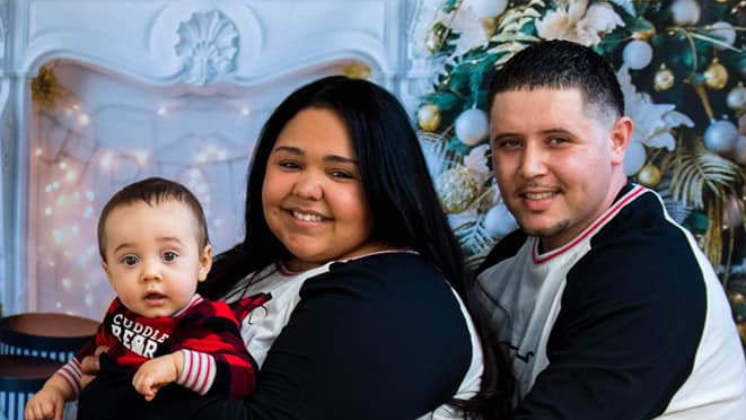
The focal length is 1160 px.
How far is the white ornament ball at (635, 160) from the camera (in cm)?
311.3
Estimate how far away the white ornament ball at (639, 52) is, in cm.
306.4
